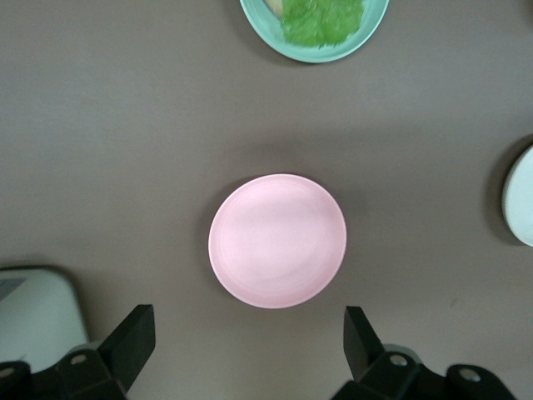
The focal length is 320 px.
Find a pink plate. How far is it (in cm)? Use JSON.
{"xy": [278, 232], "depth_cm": 47.9}
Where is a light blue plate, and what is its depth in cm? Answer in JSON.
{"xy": [267, 25], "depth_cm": 40.5}
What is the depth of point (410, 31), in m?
0.45
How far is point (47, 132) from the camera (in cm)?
39.7
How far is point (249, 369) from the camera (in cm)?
53.1
